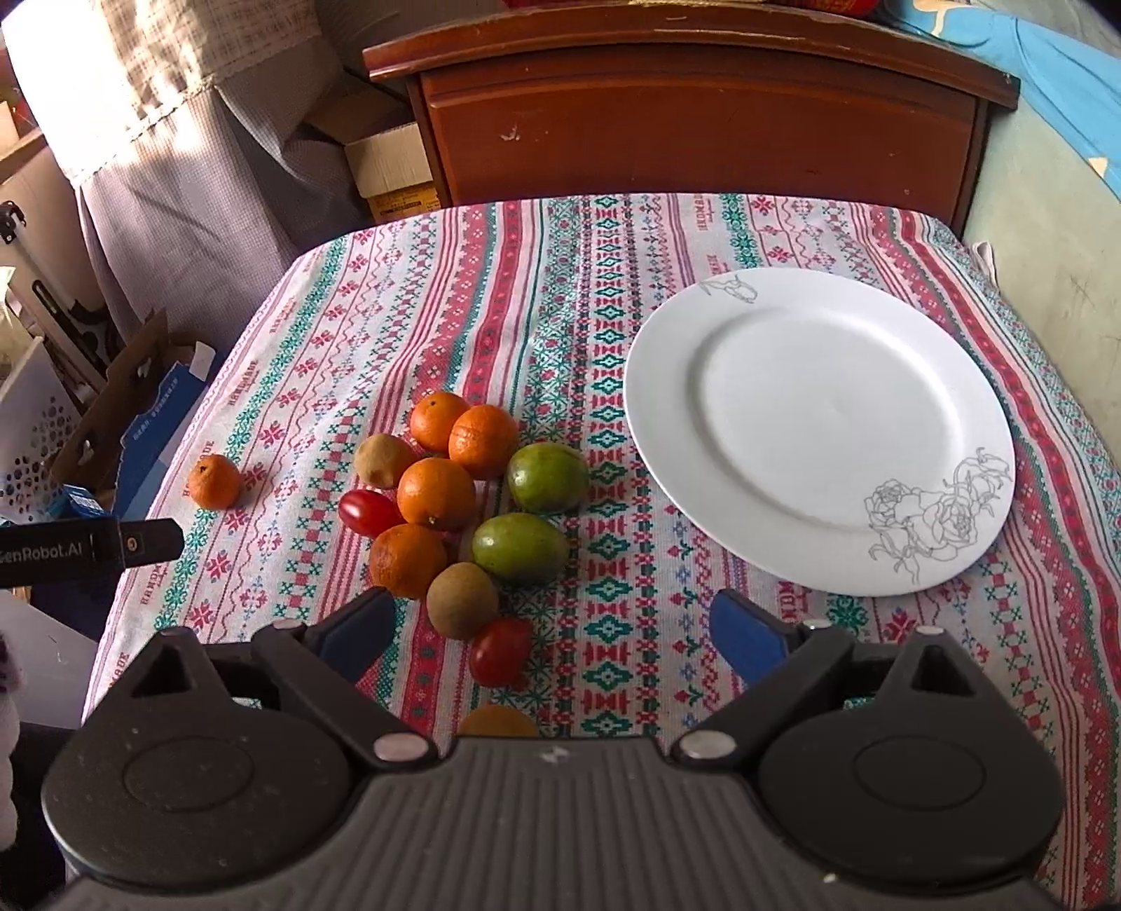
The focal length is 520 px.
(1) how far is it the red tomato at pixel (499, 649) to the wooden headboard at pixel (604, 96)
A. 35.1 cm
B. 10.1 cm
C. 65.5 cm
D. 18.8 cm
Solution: A
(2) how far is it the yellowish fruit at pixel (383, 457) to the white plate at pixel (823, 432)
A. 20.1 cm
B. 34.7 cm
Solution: A
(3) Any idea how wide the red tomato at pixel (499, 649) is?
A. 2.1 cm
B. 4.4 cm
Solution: A
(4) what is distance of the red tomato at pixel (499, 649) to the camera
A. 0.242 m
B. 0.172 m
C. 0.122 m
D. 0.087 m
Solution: B
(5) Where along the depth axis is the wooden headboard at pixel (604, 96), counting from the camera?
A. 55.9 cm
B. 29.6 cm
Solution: B
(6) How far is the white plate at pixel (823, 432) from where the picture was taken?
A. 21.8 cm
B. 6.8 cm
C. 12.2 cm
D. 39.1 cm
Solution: A
